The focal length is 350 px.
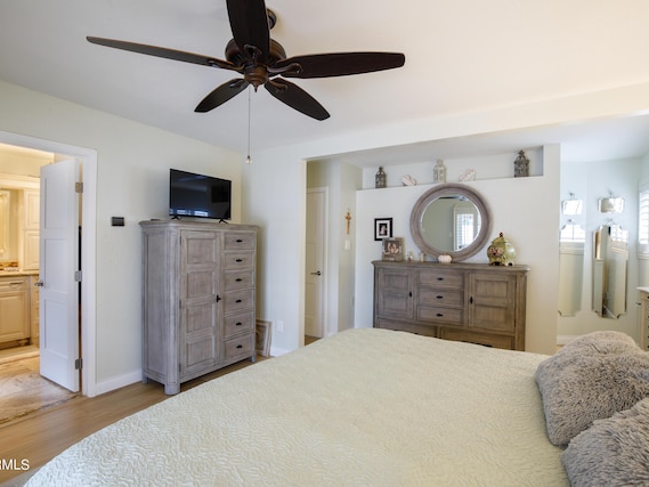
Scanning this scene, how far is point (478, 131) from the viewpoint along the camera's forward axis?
2832mm

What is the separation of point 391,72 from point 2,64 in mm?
2380

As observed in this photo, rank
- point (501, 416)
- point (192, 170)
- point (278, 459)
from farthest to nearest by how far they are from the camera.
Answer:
point (192, 170) → point (501, 416) → point (278, 459)

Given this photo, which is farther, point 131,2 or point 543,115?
point 543,115

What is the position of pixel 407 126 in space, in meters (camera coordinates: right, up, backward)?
(0.72, 1.03, -3.10)

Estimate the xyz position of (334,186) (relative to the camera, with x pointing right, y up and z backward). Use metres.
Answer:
(0.13, 0.74, -4.58)

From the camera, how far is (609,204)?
430 centimetres

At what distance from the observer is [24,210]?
173 inches

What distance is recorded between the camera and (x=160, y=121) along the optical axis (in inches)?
122

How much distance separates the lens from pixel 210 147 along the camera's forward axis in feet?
12.6

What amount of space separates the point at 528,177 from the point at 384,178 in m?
1.67

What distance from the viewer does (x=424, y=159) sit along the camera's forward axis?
441cm

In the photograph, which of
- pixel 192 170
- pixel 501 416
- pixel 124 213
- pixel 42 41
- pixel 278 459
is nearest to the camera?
pixel 278 459

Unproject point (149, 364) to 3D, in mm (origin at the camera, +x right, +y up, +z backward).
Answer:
(-1579, -1091, -3118)

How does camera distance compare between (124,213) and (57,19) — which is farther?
(124,213)

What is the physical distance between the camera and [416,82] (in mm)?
2317

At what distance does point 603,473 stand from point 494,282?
2955 mm

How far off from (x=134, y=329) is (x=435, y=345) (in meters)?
2.63

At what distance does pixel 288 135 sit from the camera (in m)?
3.47

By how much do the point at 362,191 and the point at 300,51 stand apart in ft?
10.1

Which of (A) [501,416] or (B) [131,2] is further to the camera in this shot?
(B) [131,2]

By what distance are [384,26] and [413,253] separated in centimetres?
317

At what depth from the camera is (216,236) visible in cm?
324
